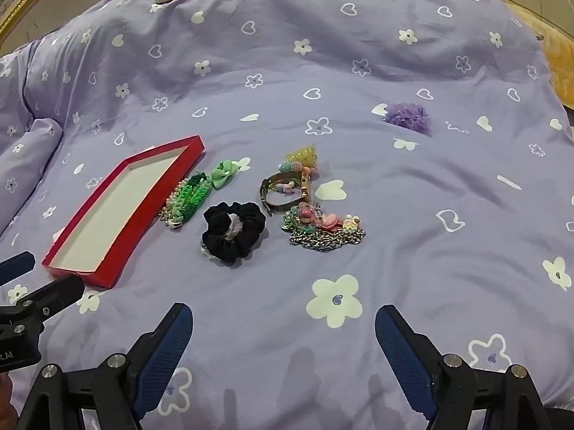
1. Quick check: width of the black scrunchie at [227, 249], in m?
0.054
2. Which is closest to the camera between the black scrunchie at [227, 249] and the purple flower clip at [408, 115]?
black scrunchie
